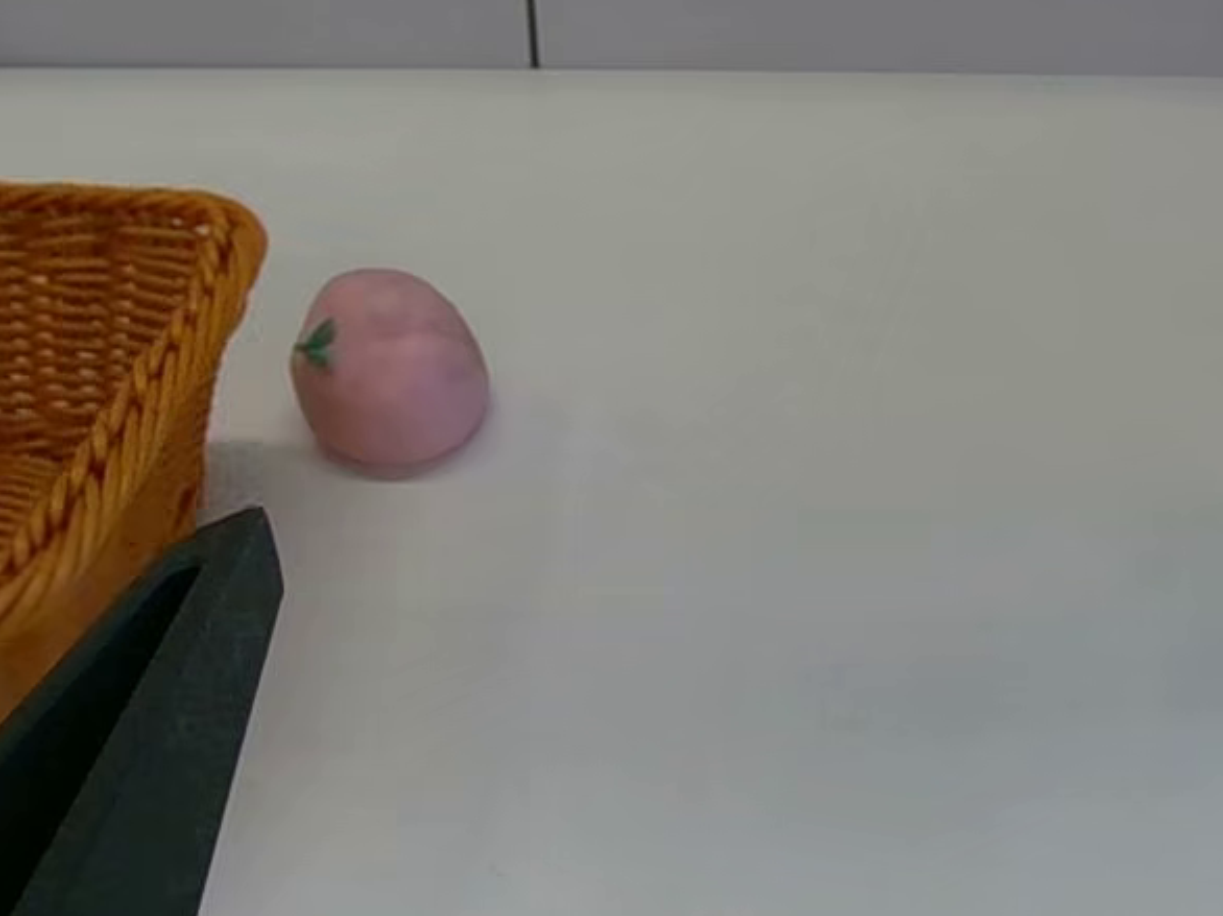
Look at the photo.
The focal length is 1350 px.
From the camera's viewpoint, the closer of the basket and the peach is the basket.
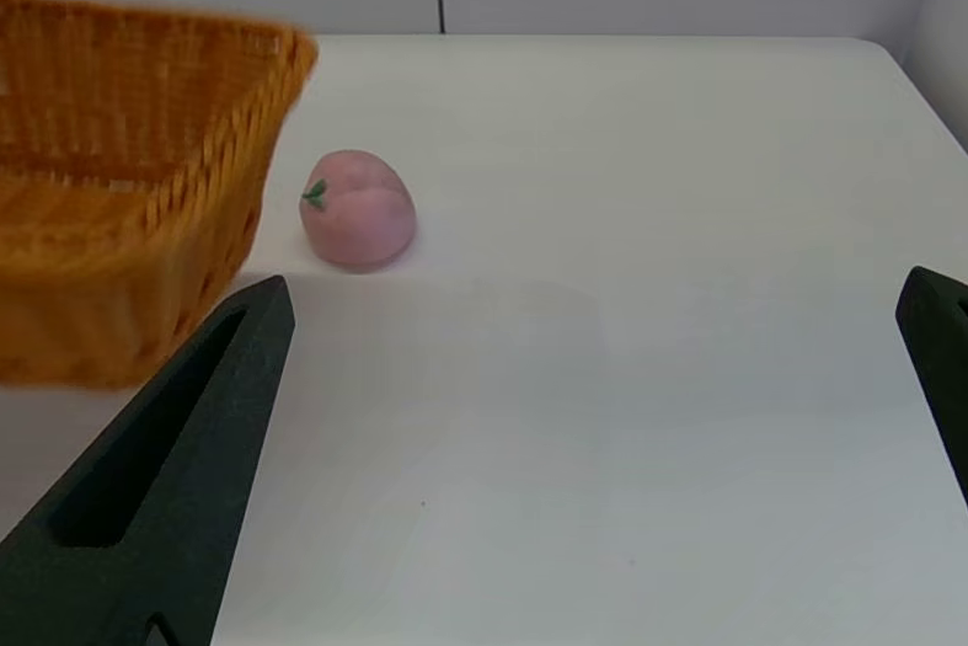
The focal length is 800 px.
From the camera's viewpoint, the closer of the table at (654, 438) and the pink peach is the table.
